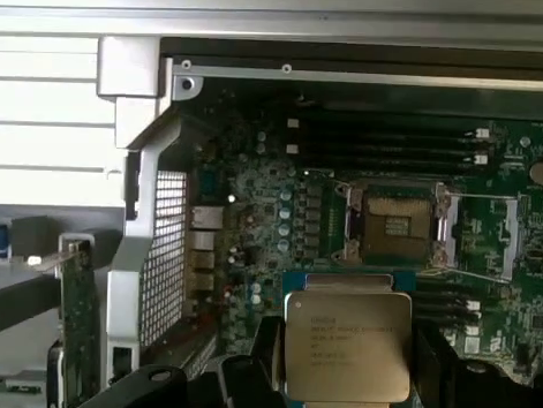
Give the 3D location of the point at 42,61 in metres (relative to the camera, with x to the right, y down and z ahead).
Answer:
(-0.205, -0.128, 0.421)

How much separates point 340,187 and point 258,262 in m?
0.092

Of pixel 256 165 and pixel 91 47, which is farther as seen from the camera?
pixel 91 47

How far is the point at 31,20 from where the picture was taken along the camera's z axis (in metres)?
0.422

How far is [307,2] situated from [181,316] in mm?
279

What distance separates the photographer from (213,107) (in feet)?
0.976

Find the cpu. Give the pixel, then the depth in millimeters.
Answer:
(347, 345), 134 millimeters

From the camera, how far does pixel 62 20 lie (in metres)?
0.418

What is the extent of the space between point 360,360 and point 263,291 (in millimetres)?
250

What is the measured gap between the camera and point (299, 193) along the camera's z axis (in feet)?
1.227

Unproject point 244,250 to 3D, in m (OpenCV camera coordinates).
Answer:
(-0.021, 0.039, 0.381)

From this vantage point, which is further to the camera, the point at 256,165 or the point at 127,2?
the point at 127,2

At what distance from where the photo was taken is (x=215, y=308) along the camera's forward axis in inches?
14.97

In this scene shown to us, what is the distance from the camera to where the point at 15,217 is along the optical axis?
427mm

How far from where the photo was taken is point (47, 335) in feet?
1.381

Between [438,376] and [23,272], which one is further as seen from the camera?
[23,272]

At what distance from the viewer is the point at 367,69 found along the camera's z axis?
21.8 cm

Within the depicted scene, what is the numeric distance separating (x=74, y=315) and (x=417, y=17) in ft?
1.193
